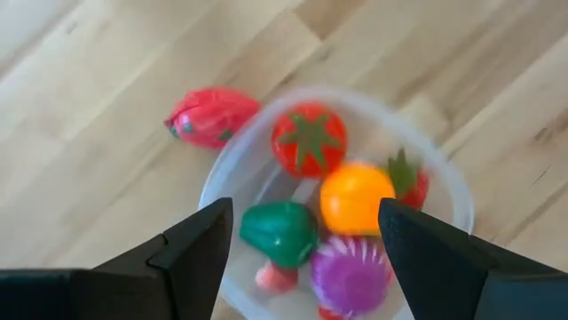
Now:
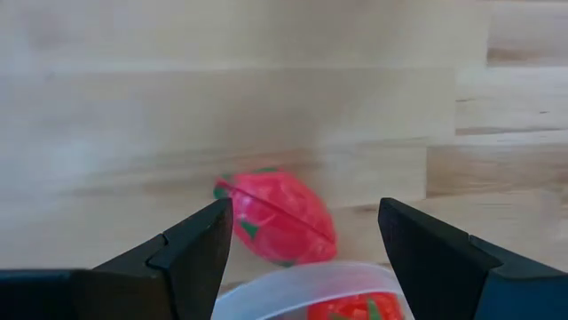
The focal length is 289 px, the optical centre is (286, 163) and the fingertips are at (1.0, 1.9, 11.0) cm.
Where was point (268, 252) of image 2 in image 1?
[216, 139]
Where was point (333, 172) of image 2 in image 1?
[251, 68]
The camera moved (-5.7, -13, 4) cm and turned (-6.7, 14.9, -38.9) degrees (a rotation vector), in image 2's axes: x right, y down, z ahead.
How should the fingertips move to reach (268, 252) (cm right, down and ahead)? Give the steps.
Same point in image 1: (216, 139)
Lens distortion: small
Without the rotation = (216, 139) rotated by (6.7, -14.9, 38.9) degrees = (180, 33)
Disparity in y = 33 − 252 = -219 px
Pixels from centre = 33 − 163 = -130 px
Depth = (focal length × move down − pixels from centre × move ahead) / disparity = (289 × (-13) − (-130) × 4) / (-219) = (-3757 − (-520)) / (-219) = -3237 / (-219) = 14.8 cm
Right of the camera = (x − centre x) × depth / focal length = (268 − 286) × 14.8 / 289 = -0.9 cm
Down from the camera = (y − centre y) × depth / focal length = (252 − 163) × 14.8 / 289 = 4.6 cm
Offset = (right, down, depth) − fingertips = (-0.9, 4.6, 14.8) − (1.0, 1.9, 11.0) = (-1.9, 2.7, 3.8) cm
Would the fingertips close on that exact spot? no
